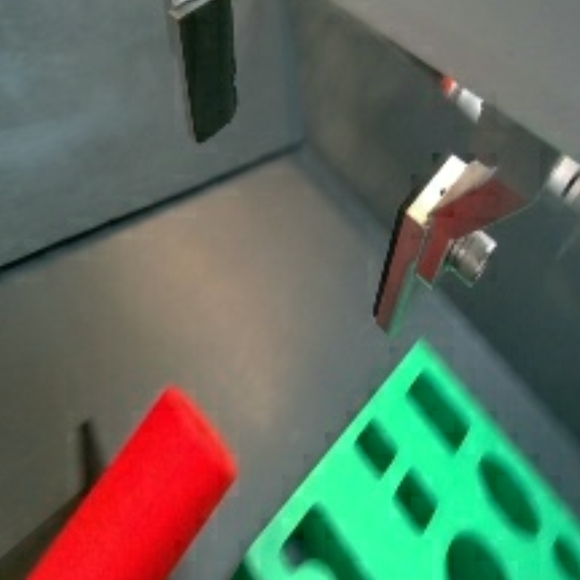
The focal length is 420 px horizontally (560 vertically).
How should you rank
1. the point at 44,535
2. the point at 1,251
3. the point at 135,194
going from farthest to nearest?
the point at 135,194, the point at 1,251, the point at 44,535

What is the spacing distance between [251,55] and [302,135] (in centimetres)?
11.5

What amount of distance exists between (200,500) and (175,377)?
0.560 feet

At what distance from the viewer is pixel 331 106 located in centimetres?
57.4

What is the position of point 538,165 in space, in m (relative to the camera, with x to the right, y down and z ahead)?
(0.052, -0.020, 0.089)

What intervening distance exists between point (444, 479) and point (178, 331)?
0.240 metres

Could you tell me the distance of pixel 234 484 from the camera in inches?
12.77

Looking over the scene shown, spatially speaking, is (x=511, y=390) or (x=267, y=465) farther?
(x=511, y=390)

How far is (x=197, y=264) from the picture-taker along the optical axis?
16.75 inches

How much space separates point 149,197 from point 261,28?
0.246 m

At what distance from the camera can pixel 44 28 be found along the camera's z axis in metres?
0.365

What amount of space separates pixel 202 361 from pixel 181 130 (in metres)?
0.209

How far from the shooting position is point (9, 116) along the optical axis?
0.345m

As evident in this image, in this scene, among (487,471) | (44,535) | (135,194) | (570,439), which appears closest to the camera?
(44,535)

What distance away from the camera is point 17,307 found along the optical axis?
1.098ft

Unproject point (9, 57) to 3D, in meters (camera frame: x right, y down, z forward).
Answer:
(-0.241, -0.150, 0.346)

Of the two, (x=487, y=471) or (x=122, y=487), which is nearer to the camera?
(x=122, y=487)

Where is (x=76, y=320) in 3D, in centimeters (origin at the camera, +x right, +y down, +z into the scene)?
(-18.1, 2.0, 34.7)

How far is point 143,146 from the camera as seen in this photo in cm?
43.1

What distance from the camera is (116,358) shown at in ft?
1.127

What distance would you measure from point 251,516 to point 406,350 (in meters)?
0.231

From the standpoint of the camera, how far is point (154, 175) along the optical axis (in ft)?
1.439
